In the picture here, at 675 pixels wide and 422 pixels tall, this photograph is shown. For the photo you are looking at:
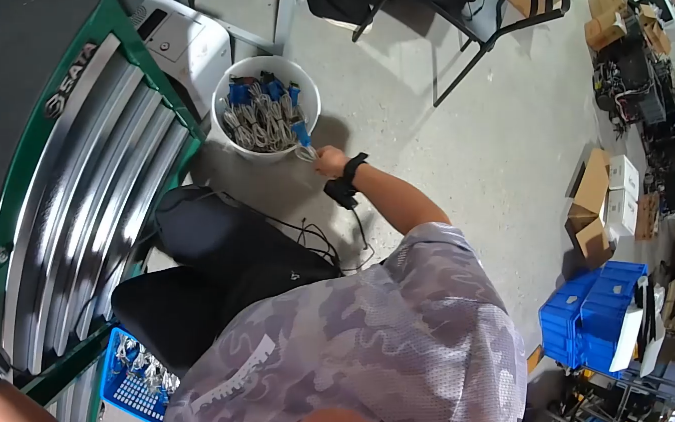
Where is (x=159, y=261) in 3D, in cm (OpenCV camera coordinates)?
(-66.7, 20.2, 101.4)

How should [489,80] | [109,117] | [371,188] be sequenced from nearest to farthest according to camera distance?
[109,117] → [371,188] → [489,80]

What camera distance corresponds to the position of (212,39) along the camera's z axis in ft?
2.22

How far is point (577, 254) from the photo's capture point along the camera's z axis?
1.50m

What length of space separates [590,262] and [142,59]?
2.27 metres

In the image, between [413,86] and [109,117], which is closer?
[109,117]

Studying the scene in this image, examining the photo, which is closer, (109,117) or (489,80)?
(109,117)

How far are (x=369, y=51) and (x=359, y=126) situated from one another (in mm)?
348

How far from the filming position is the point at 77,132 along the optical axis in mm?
291

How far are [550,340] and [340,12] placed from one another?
2142 mm

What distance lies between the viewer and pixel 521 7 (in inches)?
56.77

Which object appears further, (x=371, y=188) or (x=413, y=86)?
(x=413, y=86)

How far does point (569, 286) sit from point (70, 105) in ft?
7.26

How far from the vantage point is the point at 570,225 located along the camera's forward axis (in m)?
1.49

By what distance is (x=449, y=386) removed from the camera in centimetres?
18.4

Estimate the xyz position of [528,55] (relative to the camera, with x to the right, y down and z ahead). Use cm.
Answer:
(123.9, -94.8, 149.0)

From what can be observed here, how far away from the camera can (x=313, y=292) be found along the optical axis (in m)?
0.31

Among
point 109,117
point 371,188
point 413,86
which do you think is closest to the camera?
point 109,117

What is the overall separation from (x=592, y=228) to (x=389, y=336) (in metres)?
1.90

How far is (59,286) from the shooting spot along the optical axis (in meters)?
0.40

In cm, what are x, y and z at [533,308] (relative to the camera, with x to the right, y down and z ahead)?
(122.2, 62.0, 155.3)

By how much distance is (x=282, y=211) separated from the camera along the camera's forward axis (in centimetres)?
113.6

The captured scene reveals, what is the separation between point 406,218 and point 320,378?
301 mm
